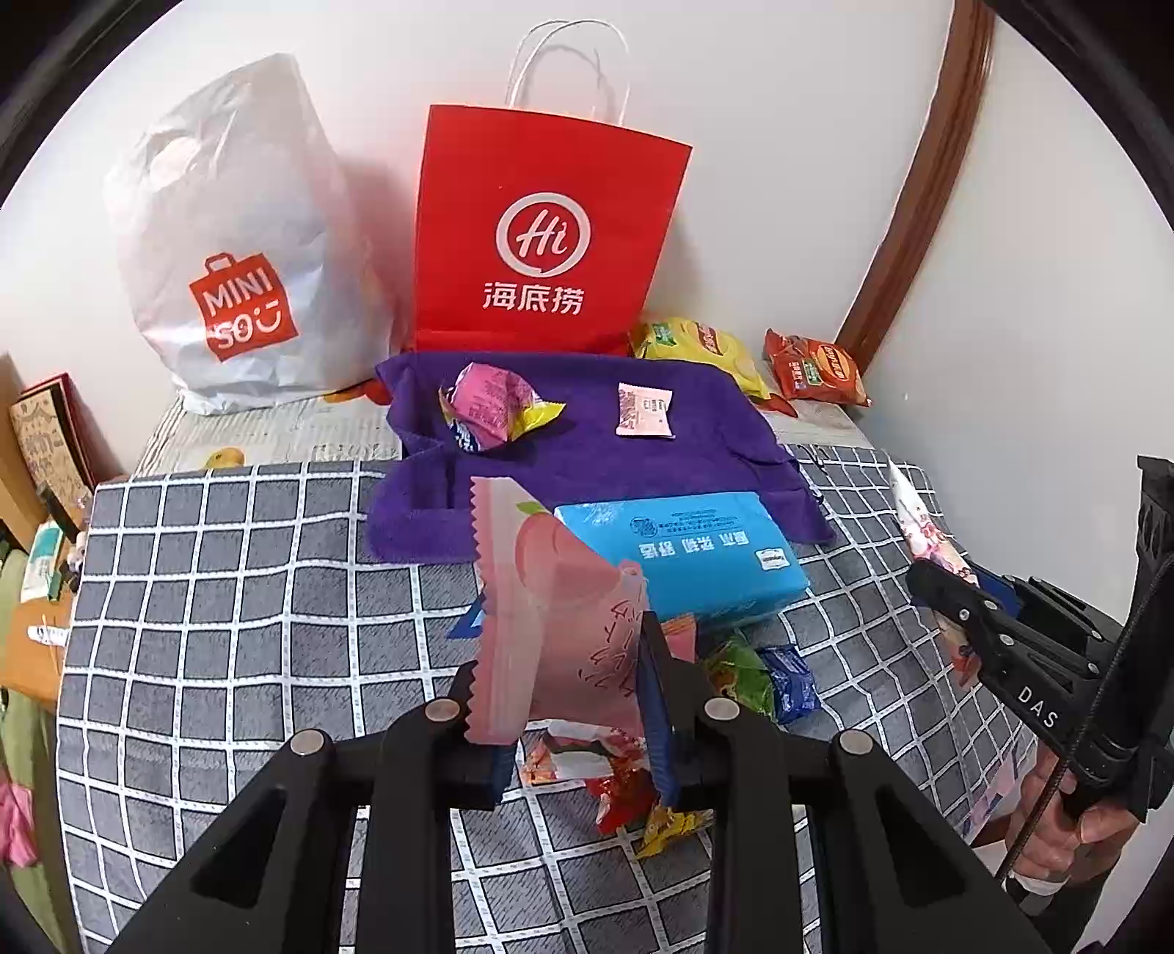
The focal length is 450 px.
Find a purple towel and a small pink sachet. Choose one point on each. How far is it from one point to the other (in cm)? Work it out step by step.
Purple towel: at (588, 456), depth ≈ 38.2 cm
Small pink sachet: at (645, 412), depth ≈ 41.8 cm
Offset across the image ≈ 7.2 cm
Depth offset = 41.8 - 38.2 = 3.6 cm
Distance = √(offset across the image² + depth offset²) = √(7.2² + 3.6²) = 8.0 cm
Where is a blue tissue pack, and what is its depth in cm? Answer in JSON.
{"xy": [689, 551], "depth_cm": 26.1}
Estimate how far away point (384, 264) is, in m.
0.40
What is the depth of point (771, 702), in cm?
24.0
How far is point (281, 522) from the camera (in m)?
0.27
